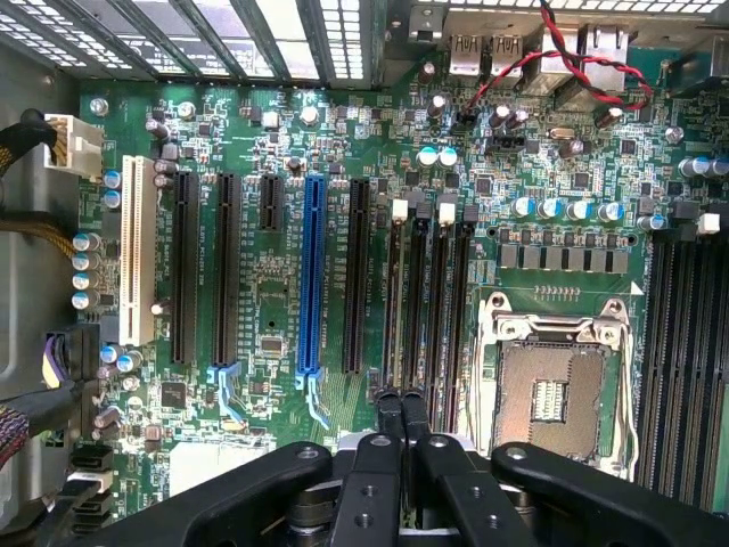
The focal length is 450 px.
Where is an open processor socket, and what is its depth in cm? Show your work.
Location: (556, 393)
Edge pixels: (475, 381), (632, 389)
Apparent size = sqrt((632 - 475)^2 + (389 - 381)^2) = 157 px
True size: about 7.3 cm
Depth = focal length * true size / apparent size = 450 * 7.3 / 157 = 20.9 cm
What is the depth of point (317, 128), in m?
0.21
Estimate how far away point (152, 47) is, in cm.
17.6
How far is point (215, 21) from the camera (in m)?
0.15
